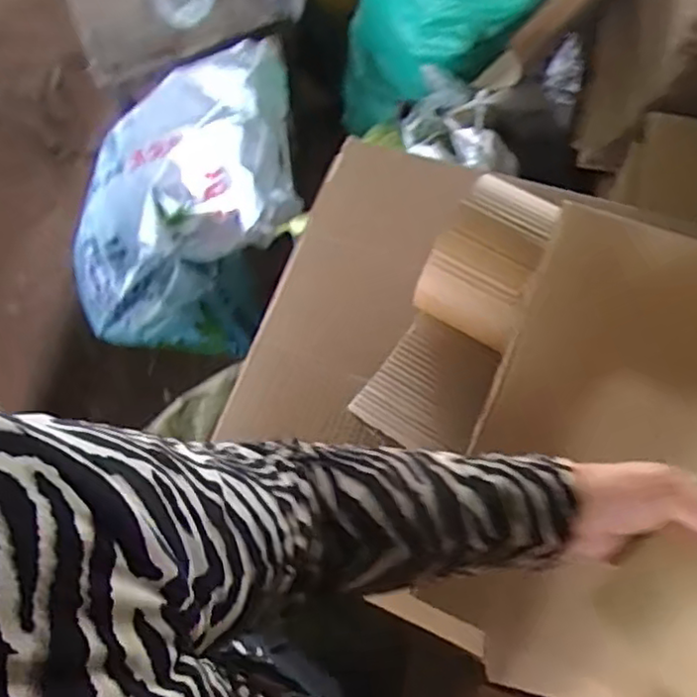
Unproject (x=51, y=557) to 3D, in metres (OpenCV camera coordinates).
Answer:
(-0.090, 0.064, 0.204)

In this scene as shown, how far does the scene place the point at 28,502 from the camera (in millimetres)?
206

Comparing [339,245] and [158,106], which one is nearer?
[339,245]

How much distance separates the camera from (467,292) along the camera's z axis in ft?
2.121

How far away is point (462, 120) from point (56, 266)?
100.8cm

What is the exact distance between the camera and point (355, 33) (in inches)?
53.72

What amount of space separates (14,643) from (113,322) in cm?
116.9

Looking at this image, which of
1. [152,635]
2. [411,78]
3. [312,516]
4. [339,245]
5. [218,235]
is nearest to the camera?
[152,635]

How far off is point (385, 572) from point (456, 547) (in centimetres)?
5.1

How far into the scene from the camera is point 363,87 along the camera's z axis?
1512mm

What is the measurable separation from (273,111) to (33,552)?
43.17 inches

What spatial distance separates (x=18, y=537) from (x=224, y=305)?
47.34 inches

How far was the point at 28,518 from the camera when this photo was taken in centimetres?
20.3

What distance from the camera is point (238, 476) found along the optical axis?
0.341 meters

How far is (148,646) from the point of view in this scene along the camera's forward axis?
22.9 cm

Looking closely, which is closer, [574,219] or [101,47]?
[574,219]

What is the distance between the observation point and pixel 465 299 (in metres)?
0.650

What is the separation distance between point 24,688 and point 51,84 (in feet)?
4.838

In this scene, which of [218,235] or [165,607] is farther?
[218,235]

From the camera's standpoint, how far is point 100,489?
22.9 cm

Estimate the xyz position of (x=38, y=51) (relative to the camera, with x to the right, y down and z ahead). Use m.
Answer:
(-0.624, -0.596, 1.352)

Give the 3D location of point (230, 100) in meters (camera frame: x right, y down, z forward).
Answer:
(-0.202, -0.424, 1.148)

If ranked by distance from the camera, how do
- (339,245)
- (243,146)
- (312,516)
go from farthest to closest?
(243,146)
(339,245)
(312,516)
